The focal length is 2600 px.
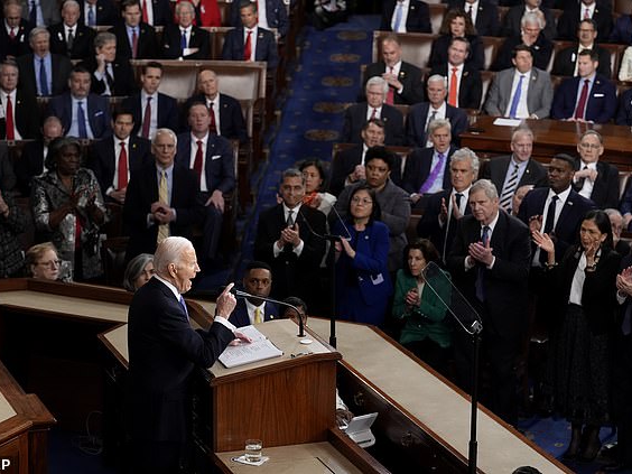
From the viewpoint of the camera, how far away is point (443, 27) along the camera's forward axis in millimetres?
20277

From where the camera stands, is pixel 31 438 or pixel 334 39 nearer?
pixel 31 438

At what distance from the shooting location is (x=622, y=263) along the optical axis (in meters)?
12.4

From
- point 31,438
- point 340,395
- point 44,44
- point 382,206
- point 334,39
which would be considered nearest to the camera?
point 31,438

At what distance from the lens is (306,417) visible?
9.20 meters

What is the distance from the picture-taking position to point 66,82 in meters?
18.6

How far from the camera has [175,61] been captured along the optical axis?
61.1 ft

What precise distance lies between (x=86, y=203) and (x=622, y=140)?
12.6 feet

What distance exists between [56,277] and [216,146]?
3.69m

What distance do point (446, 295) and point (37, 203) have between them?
20.5 feet

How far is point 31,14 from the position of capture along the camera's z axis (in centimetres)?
2073

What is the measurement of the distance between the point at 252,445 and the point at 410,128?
28.0 feet

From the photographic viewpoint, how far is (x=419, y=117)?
17.2m

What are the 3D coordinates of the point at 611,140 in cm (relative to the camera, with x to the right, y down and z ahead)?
(190, -62, 1670)

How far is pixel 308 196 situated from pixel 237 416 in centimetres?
575

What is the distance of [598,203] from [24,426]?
22.6ft

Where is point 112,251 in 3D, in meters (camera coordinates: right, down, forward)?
(-1.16, 0.08, 14.88)

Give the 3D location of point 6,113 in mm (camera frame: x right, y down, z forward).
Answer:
(-2093, -833, 17572)

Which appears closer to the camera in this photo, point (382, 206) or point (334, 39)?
point (382, 206)

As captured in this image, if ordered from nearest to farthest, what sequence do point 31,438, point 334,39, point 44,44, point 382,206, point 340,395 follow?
point 31,438, point 340,395, point 382,206, point 44,44, point 334,39

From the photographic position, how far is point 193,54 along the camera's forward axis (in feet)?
65.2

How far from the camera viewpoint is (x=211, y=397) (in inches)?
351

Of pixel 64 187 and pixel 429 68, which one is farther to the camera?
pixel 429 68
